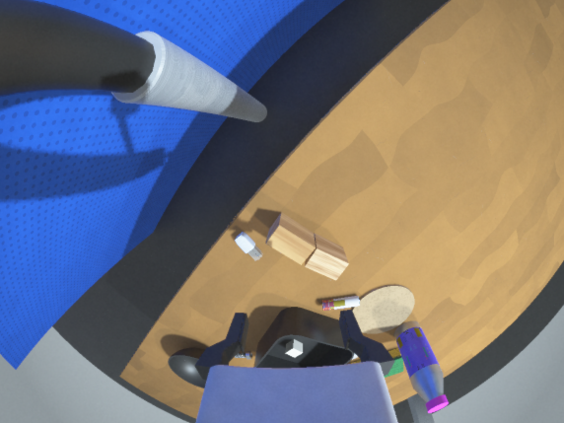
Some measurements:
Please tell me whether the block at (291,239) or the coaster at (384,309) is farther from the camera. coaster
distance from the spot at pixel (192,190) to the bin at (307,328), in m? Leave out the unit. 1.000
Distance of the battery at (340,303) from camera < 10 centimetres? No
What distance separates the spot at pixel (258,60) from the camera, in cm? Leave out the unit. 71.2
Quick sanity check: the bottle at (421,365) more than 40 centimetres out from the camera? No
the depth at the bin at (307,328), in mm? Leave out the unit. 262
